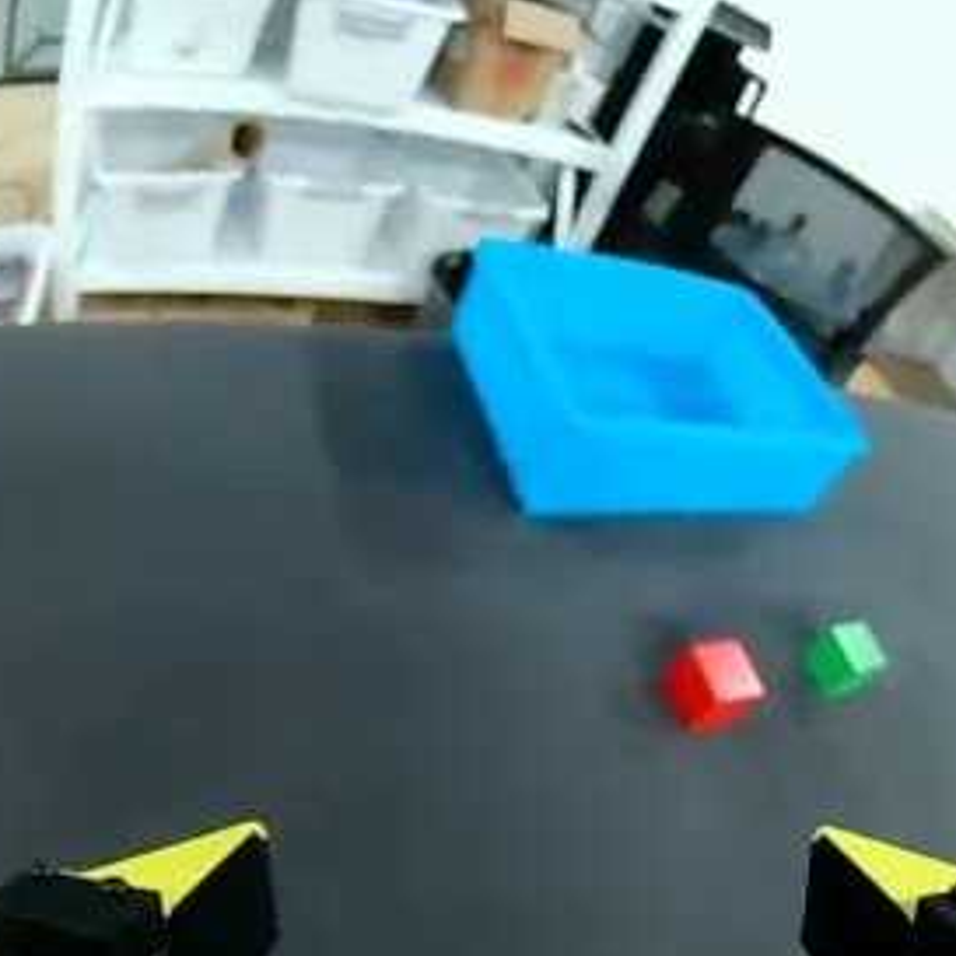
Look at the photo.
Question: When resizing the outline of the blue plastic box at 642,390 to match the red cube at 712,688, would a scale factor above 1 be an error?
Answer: Yes.

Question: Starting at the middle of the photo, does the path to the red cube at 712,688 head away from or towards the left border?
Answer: Away from.

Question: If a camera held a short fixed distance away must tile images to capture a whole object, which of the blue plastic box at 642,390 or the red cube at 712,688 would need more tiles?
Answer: The blue plastic box.

